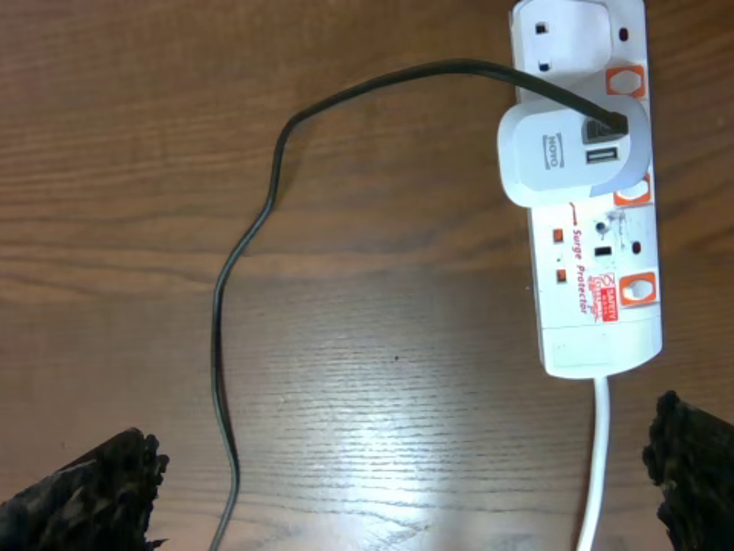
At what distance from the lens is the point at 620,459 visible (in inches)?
11.89

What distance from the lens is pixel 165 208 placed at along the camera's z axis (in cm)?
33.6

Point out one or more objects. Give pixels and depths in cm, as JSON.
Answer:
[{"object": "socket", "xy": [597, 291], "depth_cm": 26.3}, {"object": "white adapter", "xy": [563, 150], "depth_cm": 22.4}]

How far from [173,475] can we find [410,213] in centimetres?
26.2

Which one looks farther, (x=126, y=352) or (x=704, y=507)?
(x=126, y=352)

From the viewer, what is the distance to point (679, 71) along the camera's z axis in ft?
0.852

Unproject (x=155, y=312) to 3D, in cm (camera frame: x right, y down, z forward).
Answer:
(-14.8, 2.6, 35.1)

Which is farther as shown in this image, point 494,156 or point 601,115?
point 494,156

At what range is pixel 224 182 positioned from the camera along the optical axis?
32.4cm

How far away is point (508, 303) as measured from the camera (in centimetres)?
30.0

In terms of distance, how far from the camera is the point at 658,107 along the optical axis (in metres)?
0.265

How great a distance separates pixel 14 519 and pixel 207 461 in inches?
12.78

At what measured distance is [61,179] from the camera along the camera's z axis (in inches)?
13.70

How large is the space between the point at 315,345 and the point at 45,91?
25.1cm

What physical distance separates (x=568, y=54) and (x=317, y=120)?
145mm

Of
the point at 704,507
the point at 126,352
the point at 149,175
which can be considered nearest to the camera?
the point at 704,507

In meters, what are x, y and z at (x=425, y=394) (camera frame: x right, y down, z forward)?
(0.038, 0.077, 0.321)

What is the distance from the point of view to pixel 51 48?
0.333m
